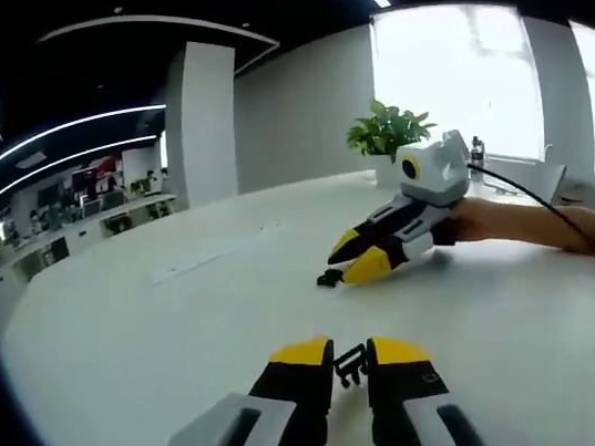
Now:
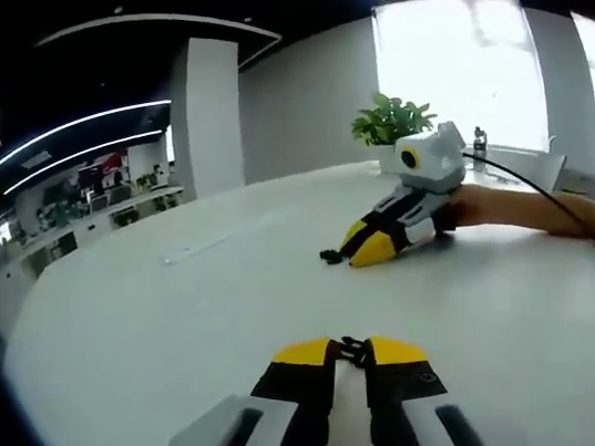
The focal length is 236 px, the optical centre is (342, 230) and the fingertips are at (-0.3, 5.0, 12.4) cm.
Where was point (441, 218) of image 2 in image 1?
[440, 233]
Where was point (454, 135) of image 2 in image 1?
[459, 145]
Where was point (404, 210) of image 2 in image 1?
[403, 224]
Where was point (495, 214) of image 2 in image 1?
[498, 229]
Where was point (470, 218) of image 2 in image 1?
[471, 233]
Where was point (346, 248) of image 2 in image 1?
[336, 257]
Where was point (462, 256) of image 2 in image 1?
[464, 275]
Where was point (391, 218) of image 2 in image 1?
[388, 232]
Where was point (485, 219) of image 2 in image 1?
[487, 234]
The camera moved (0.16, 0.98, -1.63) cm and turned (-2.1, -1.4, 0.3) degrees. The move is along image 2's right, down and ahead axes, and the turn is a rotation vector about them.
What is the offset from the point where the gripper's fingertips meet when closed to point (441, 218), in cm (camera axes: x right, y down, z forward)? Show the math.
In image 1: (440, 233)
Lens distortion: small
Without the rotation = (440, 233) rotated by (2.1, 1.4, -0.3) degrees = (447, 224)
Disparity in x = 447 − 441 = 6 px, too small to triangulate
Depth ≈ 25.4 cm
Right of the camera ≈ 11.4 cm
Down from the camera ≈ -1.4 cm
From the fingertips = (right, down, depth) − fingertips = (11.4, -1.4, 25.4) − (-0.3, 5.0, 12.4) = (11.7, -6.4, 13.0) cm
Between the fingers? no
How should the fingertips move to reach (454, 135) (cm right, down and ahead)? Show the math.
In image 1: (459, 145)
Lens distortion: too large to triangulate
Depth ≈ 22.8 cm
Right of the camera ≈ 12.7 cm
Down from the camera ≈ -10.7 cm
From the fingertips = (right, down, depth) − fingertips = (12.7, -10.7, 22.8) − (-0.3, 5.0, 12.4) = (13.0, -15.7, 10.4) cm
Between the fingers? no
